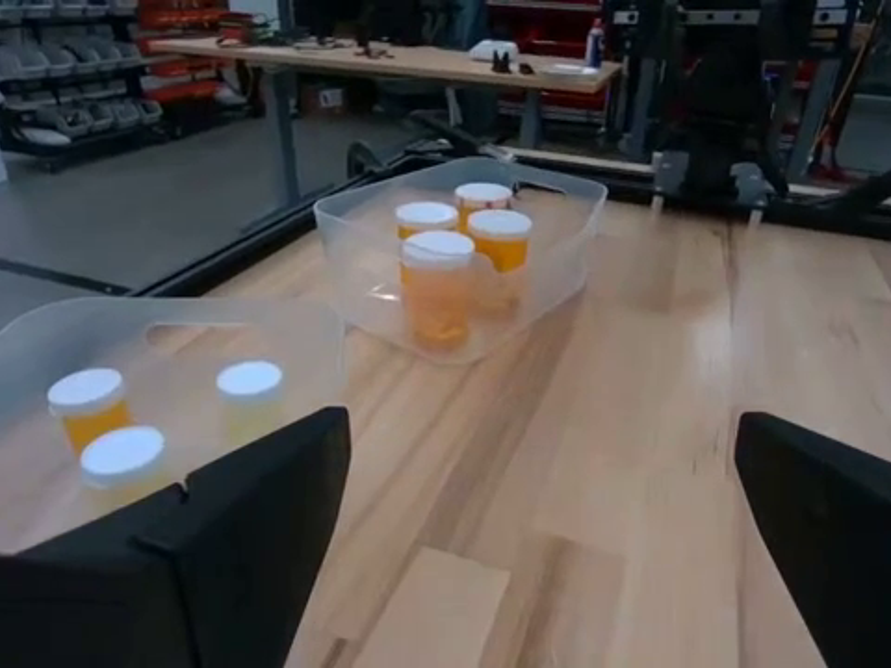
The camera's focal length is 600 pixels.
Is the orange medicine bottle at (86, 396) left or right of the robot hand?
A: right
B: left
B
The round white cap at (247, 379) sideways from the fingers: how far?
A: 0.120 m right
B: 0.120 m left
B
Where along the depth axis is the round white cap at (247, 379), counting from the camera?
A: 0.258 m
B: 0.136 m
C: 0.072 m
A
how far do I still have to push forward to be even with the orange medicine bottle at (86, 396)
A: 0.122 m
B: 0.209 m
A
